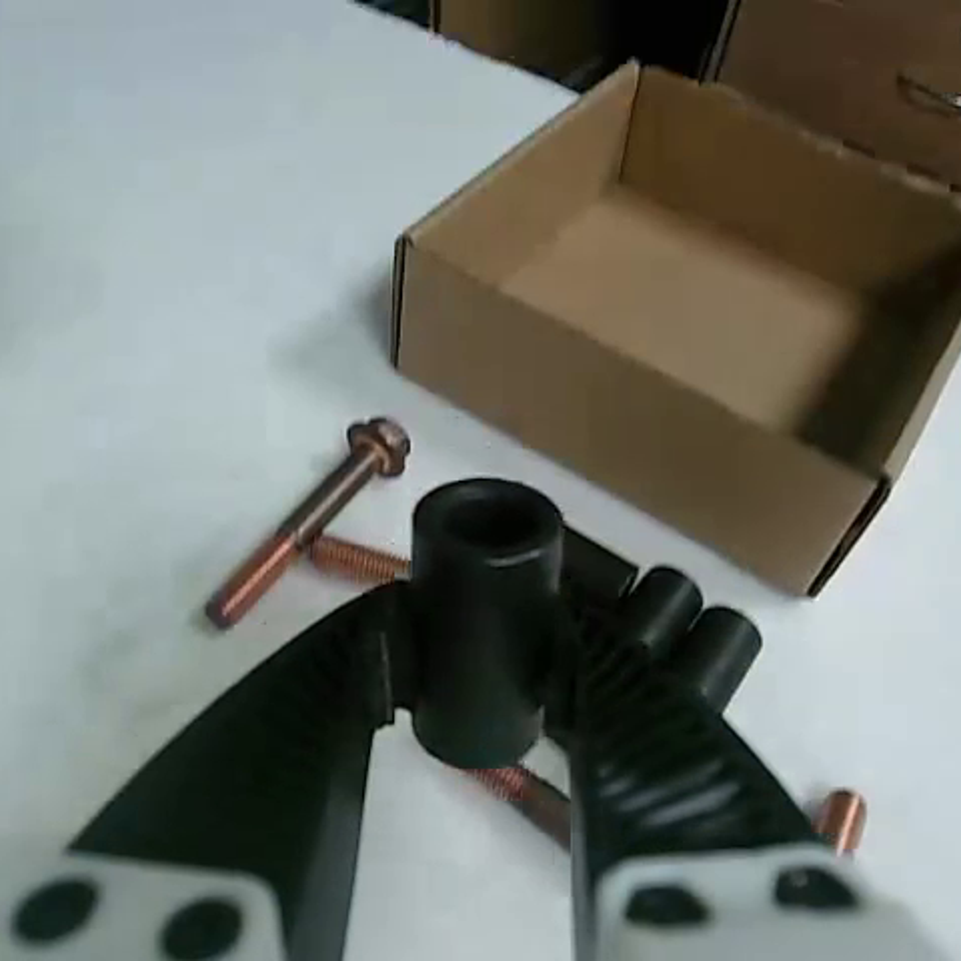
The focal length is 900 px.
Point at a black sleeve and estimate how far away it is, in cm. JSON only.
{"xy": [485, 581], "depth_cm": 11.5}
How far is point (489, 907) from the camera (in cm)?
20.4
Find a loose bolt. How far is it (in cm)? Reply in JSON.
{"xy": [307, 519], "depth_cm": 24.9}
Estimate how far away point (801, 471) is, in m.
0.240
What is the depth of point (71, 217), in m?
0.332
